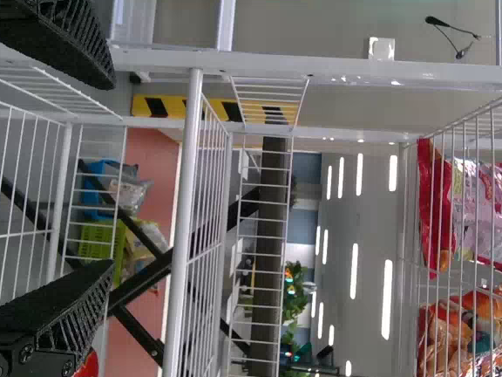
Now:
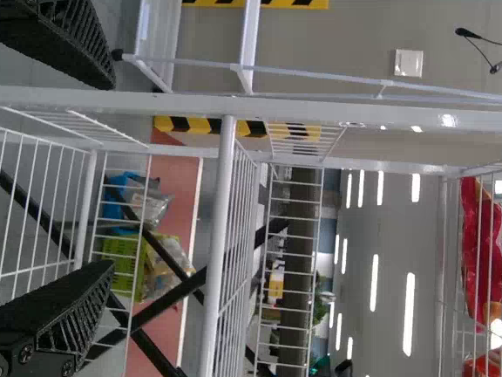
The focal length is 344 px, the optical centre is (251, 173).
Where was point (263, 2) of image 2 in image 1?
out of view
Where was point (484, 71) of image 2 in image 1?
[451, 58]
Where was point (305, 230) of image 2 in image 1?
[276, 196]
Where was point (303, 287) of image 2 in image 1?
[275, 250]
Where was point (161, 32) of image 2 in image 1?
[137, 18]
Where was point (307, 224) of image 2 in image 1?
[277, 192]
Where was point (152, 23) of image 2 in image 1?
[128, 9]
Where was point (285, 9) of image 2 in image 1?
out of view
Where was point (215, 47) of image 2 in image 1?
[192, 34]
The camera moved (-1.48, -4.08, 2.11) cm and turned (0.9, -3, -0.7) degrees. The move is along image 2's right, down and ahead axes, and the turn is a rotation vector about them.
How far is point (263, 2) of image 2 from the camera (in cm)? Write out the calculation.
Same point in image 1: out of view, so can't triangulate
Estimated depth ≈ 170.1 cm
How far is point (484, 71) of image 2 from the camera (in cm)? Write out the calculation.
Same point in image 1: (451, 58)
Lens distortion: small
With the camera's turn undone = (451, 58) rotated by (-0.9, 3, 0.7) degrees = (476, 63)
Shift in x = 476 - 484 = -8 px, too small to triangulate
Estimated depth ≈ 147.6 cm
